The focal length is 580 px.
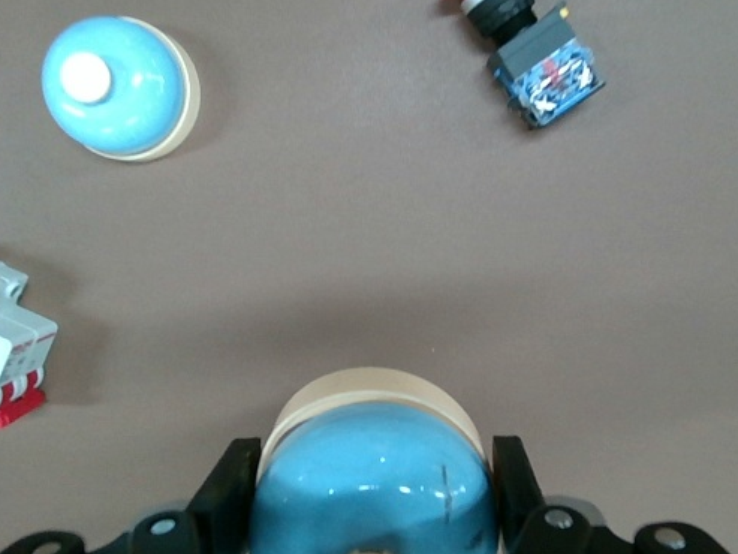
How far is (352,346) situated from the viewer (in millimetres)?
293

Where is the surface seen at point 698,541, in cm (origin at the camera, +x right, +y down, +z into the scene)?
(5.9, 4.7, 10.1)

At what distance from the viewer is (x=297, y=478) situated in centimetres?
13.3

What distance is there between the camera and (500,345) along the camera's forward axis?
288 mm

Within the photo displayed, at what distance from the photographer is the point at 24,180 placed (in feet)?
0.954

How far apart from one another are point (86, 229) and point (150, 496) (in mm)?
141

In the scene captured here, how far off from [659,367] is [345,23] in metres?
0.230

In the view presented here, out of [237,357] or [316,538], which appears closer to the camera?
[316,538]

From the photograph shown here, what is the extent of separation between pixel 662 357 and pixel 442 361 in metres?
0.111

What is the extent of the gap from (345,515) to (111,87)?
20.1 centimetres

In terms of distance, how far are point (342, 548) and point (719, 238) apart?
9.53 inches

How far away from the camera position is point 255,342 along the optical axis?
11.67 inches

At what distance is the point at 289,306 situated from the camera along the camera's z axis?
29.2 centimetres

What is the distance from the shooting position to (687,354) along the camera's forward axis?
0.282 m

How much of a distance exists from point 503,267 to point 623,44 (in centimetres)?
12.0

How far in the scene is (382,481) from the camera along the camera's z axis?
0.128 metres

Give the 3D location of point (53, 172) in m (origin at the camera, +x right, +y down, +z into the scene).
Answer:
(-0.153, -0.051, 0.289)

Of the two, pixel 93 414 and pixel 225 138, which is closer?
pixel 225 138

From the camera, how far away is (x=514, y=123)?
27.0cm

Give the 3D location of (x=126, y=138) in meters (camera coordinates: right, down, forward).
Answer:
(-0.105, -0.060, 0.256)

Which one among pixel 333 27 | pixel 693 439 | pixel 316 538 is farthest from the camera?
pixel 693 439

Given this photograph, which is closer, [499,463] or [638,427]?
[499,463]

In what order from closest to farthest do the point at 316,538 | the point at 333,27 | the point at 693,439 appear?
the point at 316,538 → the point at 333,27 → the point at 693,439
